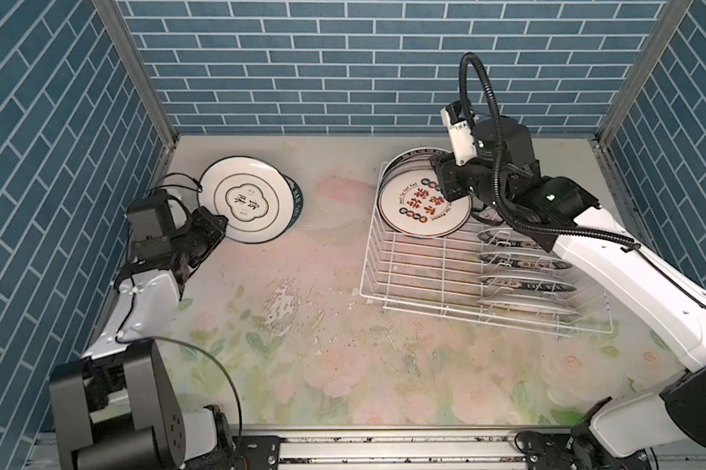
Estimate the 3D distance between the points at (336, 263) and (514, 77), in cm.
62.3
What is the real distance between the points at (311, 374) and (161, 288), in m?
0.379
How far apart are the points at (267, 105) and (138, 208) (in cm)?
57.9
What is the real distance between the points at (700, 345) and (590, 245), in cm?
13.0
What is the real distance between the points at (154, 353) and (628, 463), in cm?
76.0
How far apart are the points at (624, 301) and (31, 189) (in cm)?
88.7
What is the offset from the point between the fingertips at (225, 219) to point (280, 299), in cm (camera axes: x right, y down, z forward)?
10.1, 16.9, 4.3
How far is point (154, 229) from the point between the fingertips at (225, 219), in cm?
22.3
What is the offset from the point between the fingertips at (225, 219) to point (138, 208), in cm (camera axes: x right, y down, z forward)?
-5.6, -3.6, -22.5
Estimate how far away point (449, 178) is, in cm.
68.5
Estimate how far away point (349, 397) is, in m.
0.820
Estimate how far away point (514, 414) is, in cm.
80.5
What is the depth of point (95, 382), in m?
0.452
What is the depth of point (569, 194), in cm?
54.6
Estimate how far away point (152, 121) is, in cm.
119.5
